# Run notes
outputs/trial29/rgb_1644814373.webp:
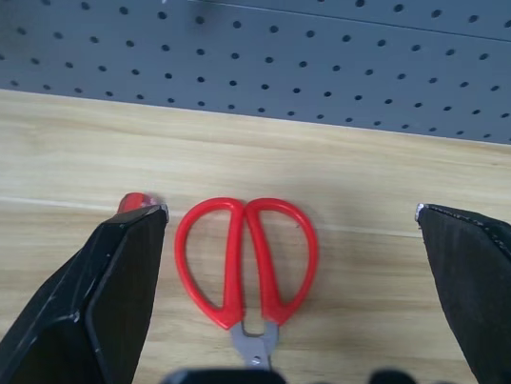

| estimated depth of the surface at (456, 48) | 0.245m. |
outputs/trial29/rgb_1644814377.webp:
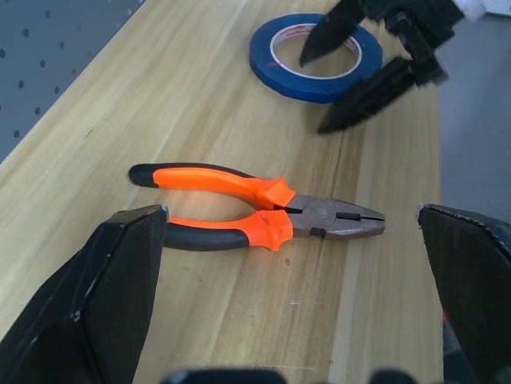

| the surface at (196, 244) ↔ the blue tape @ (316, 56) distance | 0.193m. |
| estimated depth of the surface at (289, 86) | 0.286m. |
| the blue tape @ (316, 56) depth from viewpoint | 0.307m. |
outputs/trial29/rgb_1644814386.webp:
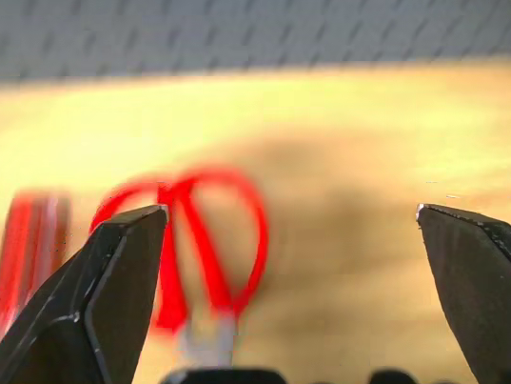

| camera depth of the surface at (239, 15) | 0.249m. |
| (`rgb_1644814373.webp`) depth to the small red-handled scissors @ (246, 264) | 0.228m. |
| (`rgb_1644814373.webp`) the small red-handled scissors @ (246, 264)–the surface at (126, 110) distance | 0.154m. |
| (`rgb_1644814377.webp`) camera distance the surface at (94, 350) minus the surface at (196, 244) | -0.139m. |
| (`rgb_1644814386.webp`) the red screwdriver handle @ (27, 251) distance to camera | 0.172m. |
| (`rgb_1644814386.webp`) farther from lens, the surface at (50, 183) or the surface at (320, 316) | The surface at (50, 183). |
